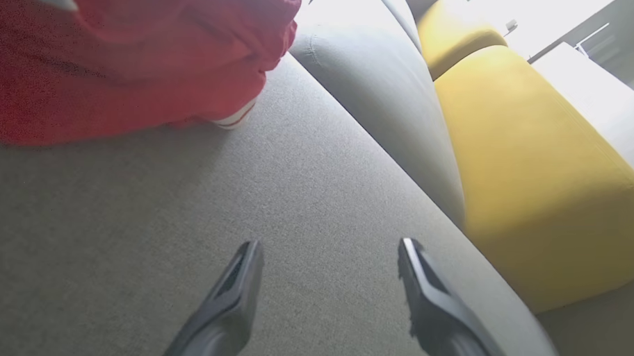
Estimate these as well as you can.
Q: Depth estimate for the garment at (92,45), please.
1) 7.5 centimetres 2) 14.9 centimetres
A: 2
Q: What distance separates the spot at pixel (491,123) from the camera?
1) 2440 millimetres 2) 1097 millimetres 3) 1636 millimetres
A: 2
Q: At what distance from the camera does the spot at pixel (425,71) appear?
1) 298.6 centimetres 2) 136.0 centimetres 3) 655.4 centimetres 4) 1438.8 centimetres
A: 2
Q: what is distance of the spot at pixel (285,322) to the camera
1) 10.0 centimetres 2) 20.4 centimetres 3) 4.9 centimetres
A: 2
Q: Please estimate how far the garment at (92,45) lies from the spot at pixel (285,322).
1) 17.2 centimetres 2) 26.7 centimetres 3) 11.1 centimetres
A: 1
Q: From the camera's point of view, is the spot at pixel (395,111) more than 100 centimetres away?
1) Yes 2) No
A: 2
